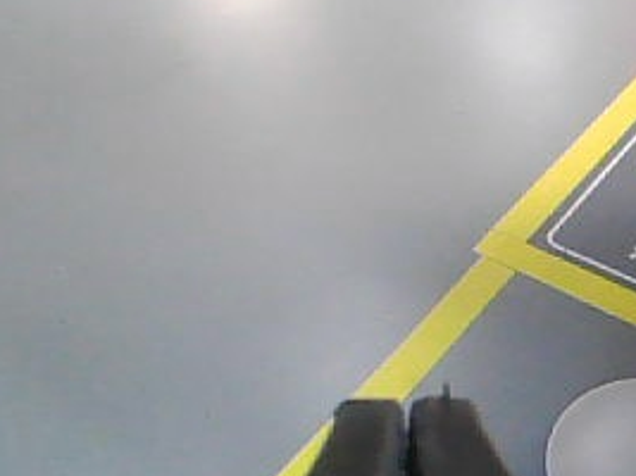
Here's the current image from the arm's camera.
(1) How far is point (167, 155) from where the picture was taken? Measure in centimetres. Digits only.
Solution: 181.6
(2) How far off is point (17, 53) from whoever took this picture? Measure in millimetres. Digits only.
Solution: 2049
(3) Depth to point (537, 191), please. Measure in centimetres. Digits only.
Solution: 171.1
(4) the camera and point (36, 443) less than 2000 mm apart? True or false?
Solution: true
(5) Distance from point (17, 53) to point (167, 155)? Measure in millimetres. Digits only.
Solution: 412
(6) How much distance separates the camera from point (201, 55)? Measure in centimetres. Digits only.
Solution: 202.4
